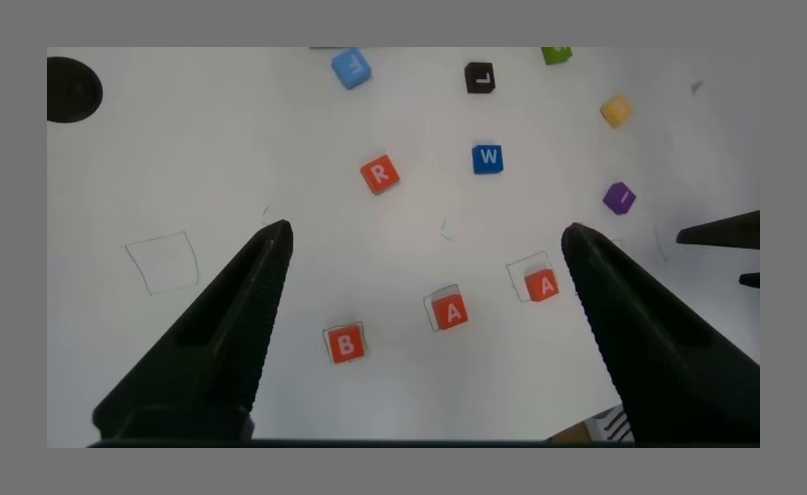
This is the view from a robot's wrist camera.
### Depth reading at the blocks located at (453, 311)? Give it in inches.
14.8

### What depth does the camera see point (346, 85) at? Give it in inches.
14.6

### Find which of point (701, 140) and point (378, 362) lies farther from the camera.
point (701, 140)

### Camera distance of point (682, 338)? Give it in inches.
3.2

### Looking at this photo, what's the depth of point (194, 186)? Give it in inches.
13.1

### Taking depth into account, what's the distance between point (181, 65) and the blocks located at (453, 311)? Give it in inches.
14.1

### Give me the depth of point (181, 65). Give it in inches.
13.3

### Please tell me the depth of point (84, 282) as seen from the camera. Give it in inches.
12.0

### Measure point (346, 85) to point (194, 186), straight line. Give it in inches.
7.1

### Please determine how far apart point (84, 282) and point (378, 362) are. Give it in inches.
10.7

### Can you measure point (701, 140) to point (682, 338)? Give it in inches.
23.7

